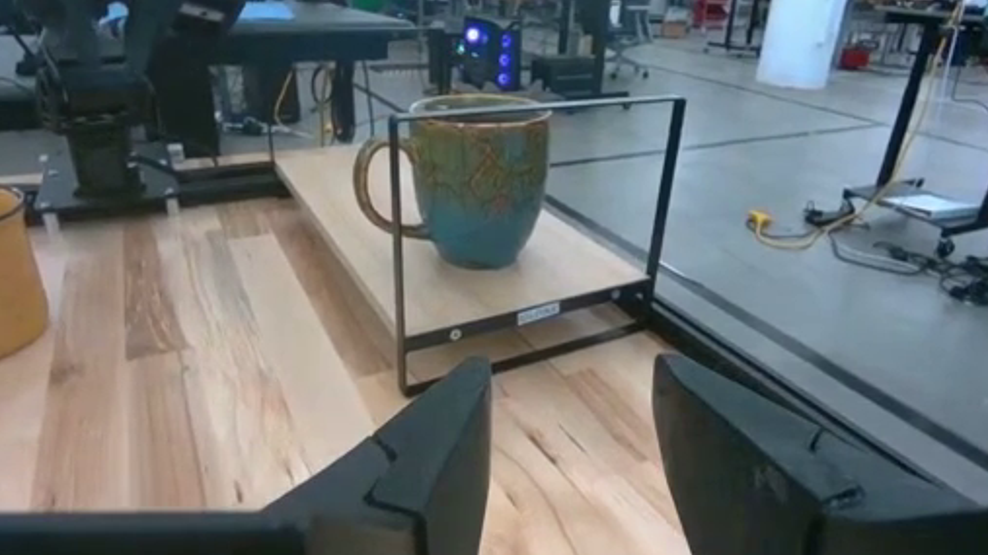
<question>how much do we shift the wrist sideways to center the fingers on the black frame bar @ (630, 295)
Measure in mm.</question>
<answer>79 millimetres right</answer>
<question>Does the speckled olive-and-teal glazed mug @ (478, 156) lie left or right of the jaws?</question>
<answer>left</answer>
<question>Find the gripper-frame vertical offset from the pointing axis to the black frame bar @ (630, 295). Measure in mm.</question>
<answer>134 millimetres down</answer>
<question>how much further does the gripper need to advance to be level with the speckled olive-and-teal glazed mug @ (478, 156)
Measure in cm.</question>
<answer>32.4 centimetres</answer>
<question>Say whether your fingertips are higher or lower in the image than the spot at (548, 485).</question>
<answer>higher</answer>
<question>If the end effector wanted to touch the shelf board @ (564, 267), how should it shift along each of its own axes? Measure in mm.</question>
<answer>29 millimetres right; 118 millimetres down; 368 millimetres forward</answer>
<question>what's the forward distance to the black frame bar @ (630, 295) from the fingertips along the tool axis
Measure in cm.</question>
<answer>35.1 centimetres</answer>
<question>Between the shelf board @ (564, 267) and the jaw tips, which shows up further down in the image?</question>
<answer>the jaw tips</answer>
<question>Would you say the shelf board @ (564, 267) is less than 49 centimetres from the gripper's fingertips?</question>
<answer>yes</answer>
